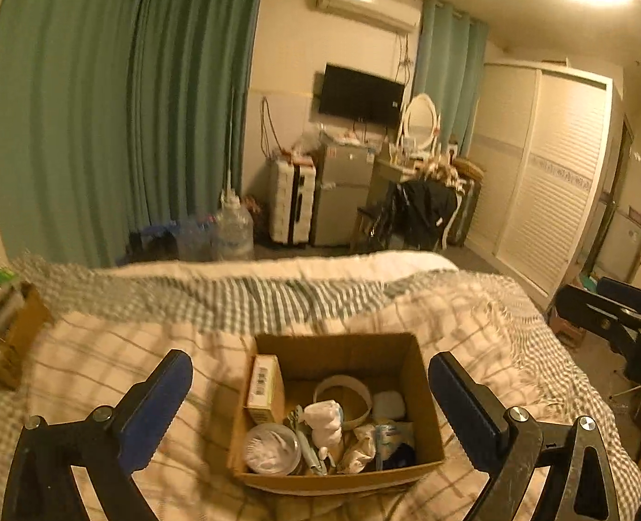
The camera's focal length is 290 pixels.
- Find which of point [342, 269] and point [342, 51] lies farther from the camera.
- point [342, 51]
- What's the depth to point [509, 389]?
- roughly 0.31 m
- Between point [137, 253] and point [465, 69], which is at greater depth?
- point [465, 69]
